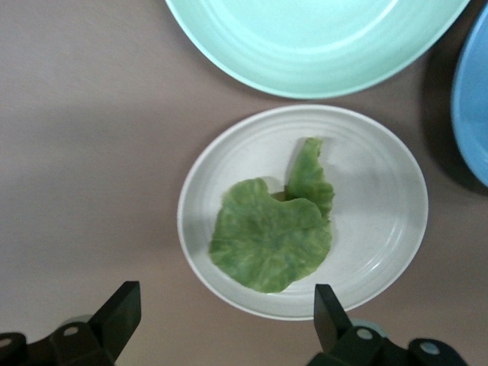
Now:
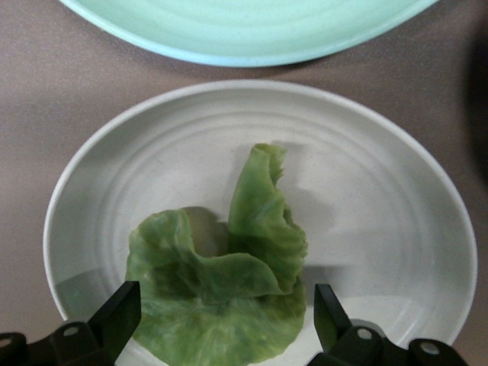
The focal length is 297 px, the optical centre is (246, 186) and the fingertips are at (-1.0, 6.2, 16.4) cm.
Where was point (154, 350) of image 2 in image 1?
[232, 274]
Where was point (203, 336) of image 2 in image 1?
[263, 264]
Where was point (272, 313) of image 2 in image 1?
[311, 242]
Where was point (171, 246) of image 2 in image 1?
[248, 202]
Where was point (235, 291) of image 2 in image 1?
[292, 226]
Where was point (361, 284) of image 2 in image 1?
[364, 222]
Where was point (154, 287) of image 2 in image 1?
[237, 228]
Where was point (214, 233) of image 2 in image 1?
[277, 192]
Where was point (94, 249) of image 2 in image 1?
[199, 206]
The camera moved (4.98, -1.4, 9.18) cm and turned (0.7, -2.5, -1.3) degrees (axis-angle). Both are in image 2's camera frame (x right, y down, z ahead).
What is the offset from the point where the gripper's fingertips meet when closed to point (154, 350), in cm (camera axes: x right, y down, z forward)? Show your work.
In image 1: (232, 274)
Lens distortion: small
With the camera's turn undone = (232, 274) rotated by (-0.7, 2.5, 1.3) degrees = (243, 278)
Parallax in x = 243 - 154 = 89 px
Pixels from centre = 243 - 246 = -3 px
Depth = (focal length · move right - pixels from centre · move ahead) / parallax = (297 · 4.98 - (-3) · 9.18) / 89 = (1479.06 - (-27.54)) / 89 = 1506.6 / 89 = 16.9 cm
Right of the camera = (x - centre x) · depth / focal length = (154 - 246) · 16.9 / 297 = -5.2 cm
Down from the camera = (y - centre y) · depth / focal length = (350 - 186) · 16.9 / 297 = 9.3 cm
From the fingertips = (right, down, depth) - fingertips = (-5.2, 9.3, 16.9) - (-1.0, 6.2, 16.4) = (-4.2, 3.1, 0.5) cm
Would closing now pinch that exact spot? no
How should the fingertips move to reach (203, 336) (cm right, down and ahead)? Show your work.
In image 1: (263, 264)
Lens distortion: small
With the camera's turn undone = (263, 264) rotated by (-0.7, 2.5, 1.3) degrees = (274, 269)
Parallax in x = 274 - 203 = 71 px
Pixels from centre = 274 - 246 = 28 px
Depth = (focal length · move right - pixels from centre · move ahead) / parallax = (297 · 4.98 - 28 · 9.18) / 71 = (1479.06 - 257.04) / 71 = 1222.02 / 71 = 17.2 cm
Right of the camera = (x - centre x) · depth / focal length = (203 - 246) · 17.2 / 297 = -2.5 cm
Down from the camera = (y - centre y) · depth / focal length = (336 - 186) · 17.2 / 297 = 8.7 cm
From the fingertips = (right, down, depth) - fingertips = (-2.5, 8.7, 17.2) - (-1.0, 6.2, 16.4) = (-1.5, 2.5, 0.8) cm
Would closing now pinch that exact spot? no
